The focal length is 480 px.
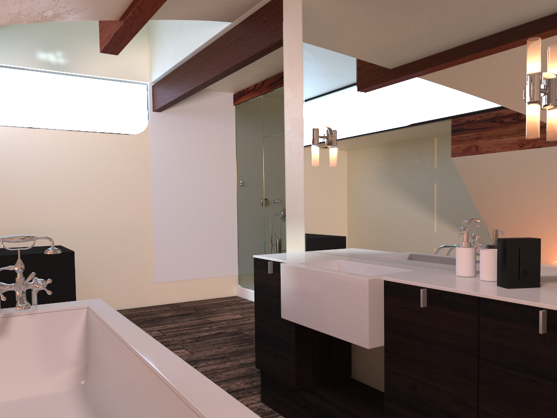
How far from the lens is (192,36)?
172 inches

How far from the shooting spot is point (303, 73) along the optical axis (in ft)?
9.46

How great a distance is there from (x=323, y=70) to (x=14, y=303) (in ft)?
9.70

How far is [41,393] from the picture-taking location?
218cm

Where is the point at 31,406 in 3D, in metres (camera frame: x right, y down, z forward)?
(-1.05, 0.76, 2.06)

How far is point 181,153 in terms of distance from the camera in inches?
221

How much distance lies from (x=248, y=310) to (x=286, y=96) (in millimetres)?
2767

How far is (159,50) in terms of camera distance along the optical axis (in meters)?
5.15

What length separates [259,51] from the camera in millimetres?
3384

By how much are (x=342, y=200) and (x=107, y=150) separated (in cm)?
345

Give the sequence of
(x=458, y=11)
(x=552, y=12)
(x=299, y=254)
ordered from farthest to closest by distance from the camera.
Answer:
(x=299, y=254) → (x=458, y=11) → (x=552, y=12)

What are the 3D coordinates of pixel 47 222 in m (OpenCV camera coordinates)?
(-2.34, -0.05, 4.88)

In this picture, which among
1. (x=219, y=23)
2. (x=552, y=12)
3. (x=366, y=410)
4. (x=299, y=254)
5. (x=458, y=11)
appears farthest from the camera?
(x=219, y=23)

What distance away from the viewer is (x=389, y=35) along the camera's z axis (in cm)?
229

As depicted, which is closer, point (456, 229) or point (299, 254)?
point (456, 229)

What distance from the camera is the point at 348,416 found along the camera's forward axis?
213cm

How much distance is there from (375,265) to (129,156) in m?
3.85

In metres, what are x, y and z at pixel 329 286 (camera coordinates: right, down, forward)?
(0.21, 0.24, 2.01)

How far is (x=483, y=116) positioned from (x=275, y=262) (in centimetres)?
120

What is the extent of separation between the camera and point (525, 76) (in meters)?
1.72

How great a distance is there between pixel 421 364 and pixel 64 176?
4341 mm

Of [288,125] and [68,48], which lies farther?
[68,48]

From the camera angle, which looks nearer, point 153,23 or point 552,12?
point 552,12
